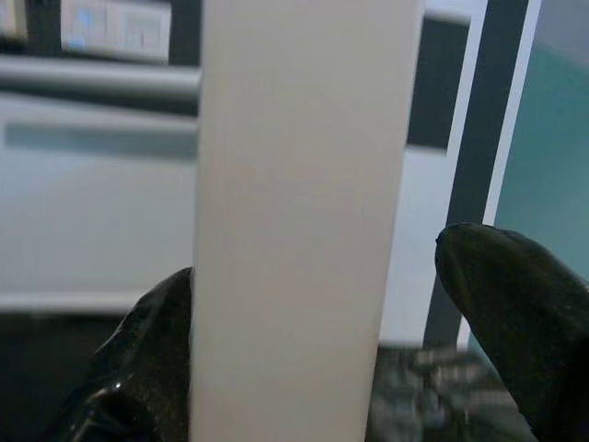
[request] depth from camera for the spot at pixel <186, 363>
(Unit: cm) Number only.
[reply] 7.3
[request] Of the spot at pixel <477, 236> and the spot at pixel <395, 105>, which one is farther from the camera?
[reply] spot at pixel <477, 236>
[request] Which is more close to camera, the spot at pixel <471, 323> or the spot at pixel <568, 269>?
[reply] spot at pixel <568, 269>
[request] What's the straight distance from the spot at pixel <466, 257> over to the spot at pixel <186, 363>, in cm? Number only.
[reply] 6.6
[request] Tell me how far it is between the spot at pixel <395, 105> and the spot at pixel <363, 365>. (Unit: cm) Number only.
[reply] 4.4
